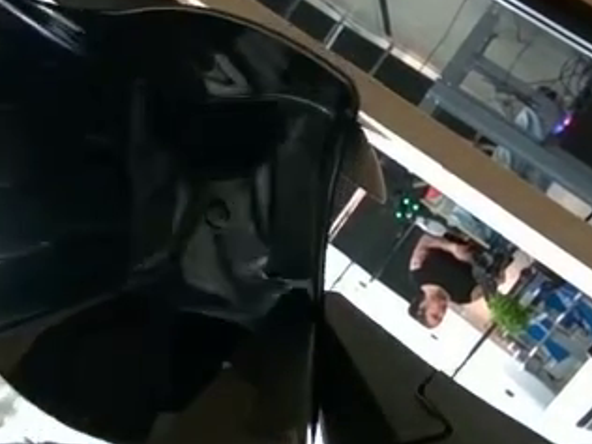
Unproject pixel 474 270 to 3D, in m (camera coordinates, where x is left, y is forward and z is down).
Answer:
(-1.025, 3.545, 0.281)

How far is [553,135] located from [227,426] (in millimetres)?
2892

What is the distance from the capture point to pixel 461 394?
2.76 inches

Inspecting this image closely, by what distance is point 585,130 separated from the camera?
2.587 metres

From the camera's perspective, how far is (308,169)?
0.393 feet

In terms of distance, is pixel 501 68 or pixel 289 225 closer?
pixel 289 225

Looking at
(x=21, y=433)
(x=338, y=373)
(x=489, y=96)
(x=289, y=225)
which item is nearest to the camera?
(x=338, y=373)

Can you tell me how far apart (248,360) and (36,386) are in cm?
7.6

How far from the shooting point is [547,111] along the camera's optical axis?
311.5 centimetres

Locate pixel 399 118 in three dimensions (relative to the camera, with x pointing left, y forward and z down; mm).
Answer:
(-37, 217, -37)

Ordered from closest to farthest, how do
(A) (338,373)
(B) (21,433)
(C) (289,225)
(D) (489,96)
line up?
(A) (338,373) → (C) (289,225) → (B) (21,433) → (D) (489,96)

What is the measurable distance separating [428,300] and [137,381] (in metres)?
3.670

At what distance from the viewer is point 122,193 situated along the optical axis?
0.431 ft

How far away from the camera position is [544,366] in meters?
3.781

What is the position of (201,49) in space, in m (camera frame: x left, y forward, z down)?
(0.019, 0.122, -0.035)

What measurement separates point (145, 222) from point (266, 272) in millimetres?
30

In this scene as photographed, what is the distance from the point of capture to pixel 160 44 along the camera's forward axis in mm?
123

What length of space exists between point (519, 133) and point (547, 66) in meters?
0.416

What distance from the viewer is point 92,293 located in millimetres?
134

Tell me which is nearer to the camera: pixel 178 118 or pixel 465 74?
pixel 178 118

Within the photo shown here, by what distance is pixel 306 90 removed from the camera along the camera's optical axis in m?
0.119

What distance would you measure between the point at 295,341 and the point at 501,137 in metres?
3.088
